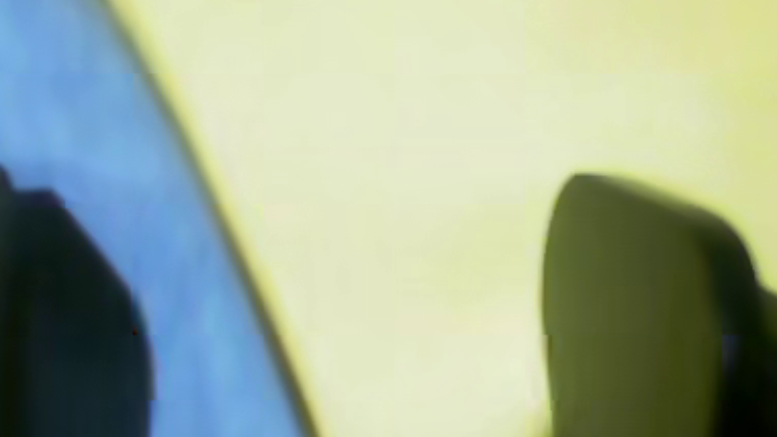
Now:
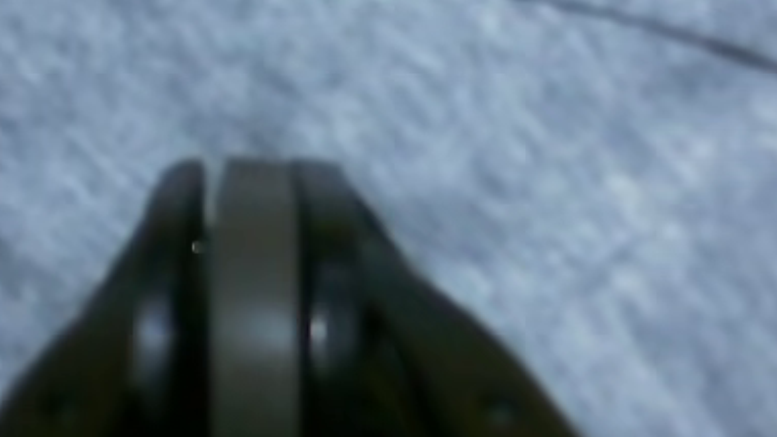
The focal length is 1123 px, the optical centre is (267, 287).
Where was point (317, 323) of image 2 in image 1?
moved
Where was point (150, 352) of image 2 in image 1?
on the gripper
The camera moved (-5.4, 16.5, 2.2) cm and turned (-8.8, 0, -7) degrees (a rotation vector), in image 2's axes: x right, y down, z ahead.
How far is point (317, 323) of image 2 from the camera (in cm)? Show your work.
In image 1: it moved, so can't triangulate
Estimated depth: about 9.7 cm
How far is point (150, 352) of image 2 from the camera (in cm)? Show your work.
In image 1: it moves with the camera, so can't triangulate
Estimated depth: about 9.2 cm
